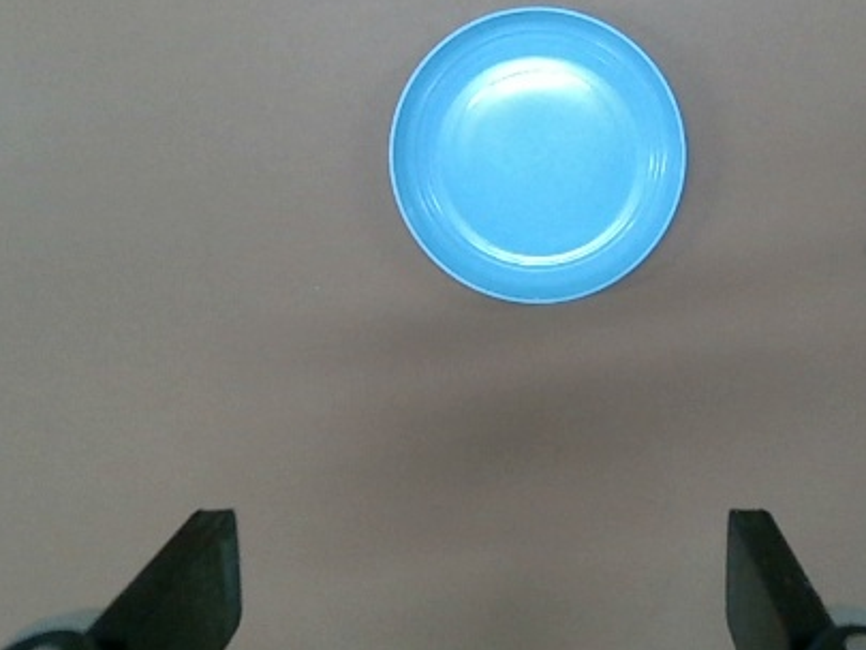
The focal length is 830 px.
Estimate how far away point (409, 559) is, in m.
0.615
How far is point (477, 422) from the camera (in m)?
0.601
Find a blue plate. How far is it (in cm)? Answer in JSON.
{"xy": [537, 152], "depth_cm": 56.9}
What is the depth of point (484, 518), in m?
0.610
